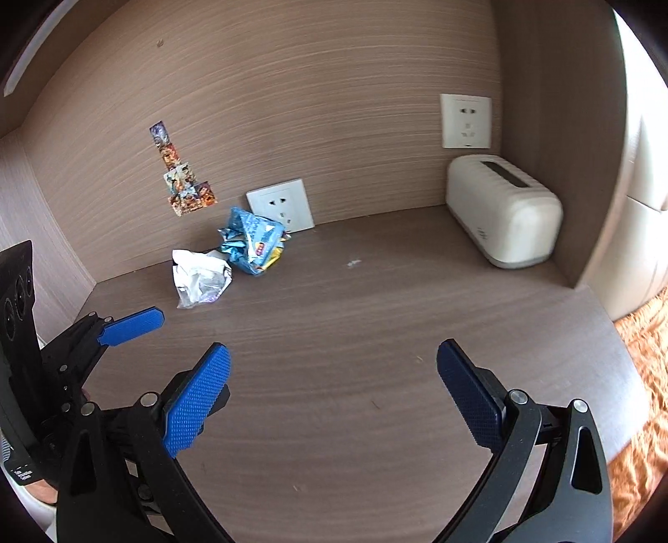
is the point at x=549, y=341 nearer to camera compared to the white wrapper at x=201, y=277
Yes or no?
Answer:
yes
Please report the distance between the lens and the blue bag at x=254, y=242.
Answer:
320 mm
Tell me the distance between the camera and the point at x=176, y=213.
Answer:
368 mm
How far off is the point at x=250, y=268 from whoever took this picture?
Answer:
317 mm
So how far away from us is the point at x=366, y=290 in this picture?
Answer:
288 mm
